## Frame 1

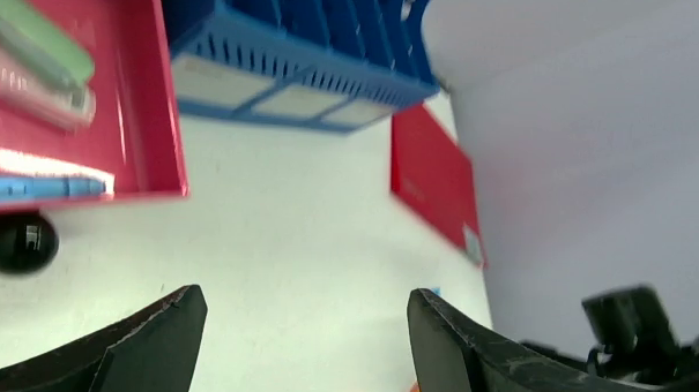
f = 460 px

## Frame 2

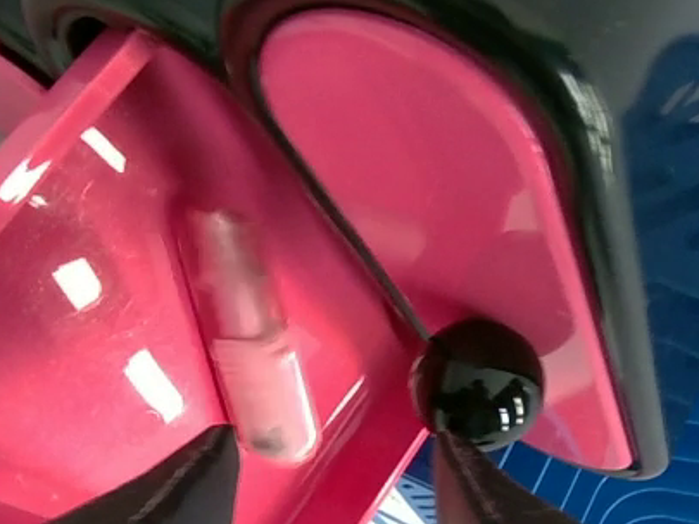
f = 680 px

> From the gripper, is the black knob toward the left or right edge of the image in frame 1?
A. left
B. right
A
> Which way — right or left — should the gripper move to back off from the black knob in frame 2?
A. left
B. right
A
